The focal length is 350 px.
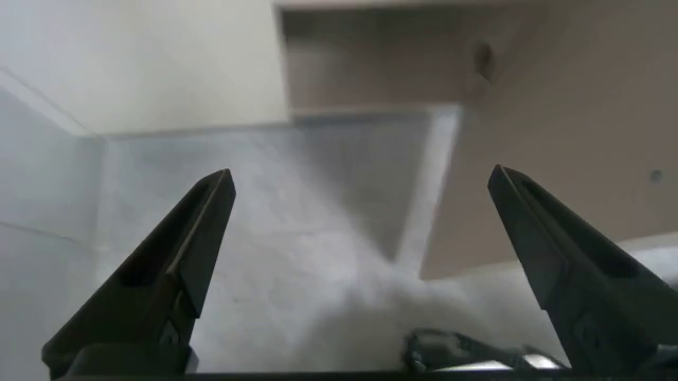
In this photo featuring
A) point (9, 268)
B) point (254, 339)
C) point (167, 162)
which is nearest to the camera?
point (9, 268)

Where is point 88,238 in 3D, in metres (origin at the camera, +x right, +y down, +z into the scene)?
(-0.525, 0.087, 0.705)

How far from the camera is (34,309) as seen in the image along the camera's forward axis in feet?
1.838

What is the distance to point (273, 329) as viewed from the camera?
0.708 metres

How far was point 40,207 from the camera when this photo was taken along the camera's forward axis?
1.915 ft

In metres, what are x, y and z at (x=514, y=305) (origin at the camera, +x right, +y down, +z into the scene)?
(0.386, 0.238, 0.742)

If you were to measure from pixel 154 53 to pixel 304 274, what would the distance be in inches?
19.66

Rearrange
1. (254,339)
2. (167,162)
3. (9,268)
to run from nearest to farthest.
1. (9,268)
2. (254,339)
3. (167,162)

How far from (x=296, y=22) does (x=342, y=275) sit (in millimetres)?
555

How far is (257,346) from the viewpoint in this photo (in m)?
0.696

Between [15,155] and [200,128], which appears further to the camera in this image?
[200,128]

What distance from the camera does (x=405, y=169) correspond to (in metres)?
0.834

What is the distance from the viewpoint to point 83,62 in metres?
0.492

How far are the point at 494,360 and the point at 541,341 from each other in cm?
32.4

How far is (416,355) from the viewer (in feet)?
1.657

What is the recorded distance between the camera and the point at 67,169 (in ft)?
2.120

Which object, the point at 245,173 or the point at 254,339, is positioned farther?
the point at 245,173

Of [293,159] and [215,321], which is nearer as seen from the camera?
[215,321]

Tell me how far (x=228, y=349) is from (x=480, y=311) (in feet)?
1.763

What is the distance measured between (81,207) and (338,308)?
22.32 inches

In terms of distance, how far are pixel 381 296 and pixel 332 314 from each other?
113 mm

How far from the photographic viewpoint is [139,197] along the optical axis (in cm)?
77.4

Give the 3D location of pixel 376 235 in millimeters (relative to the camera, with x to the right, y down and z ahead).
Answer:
(87, 88, 784)
